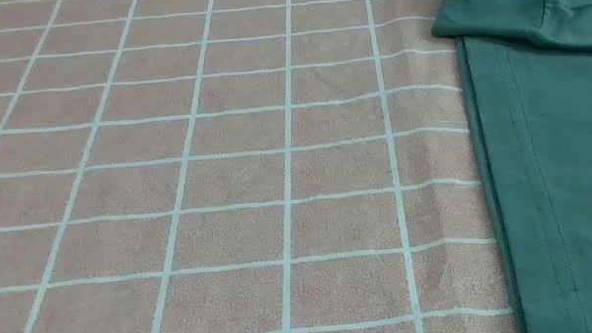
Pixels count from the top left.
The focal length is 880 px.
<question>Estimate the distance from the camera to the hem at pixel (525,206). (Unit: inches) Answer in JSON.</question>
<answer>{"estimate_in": 13.9}</answer>
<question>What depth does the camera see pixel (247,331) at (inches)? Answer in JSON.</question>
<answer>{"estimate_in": 12.5}</answer>
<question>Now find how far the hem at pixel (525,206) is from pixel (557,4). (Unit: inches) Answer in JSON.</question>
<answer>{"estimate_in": 6.6}</answer>
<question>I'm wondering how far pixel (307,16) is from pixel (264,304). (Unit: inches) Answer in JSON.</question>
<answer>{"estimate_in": 9.6}</answer>
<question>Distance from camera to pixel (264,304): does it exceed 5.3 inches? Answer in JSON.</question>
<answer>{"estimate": true}</answer>
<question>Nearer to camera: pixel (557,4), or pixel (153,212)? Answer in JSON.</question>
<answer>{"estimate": "pixel (153,212)"}</answer>
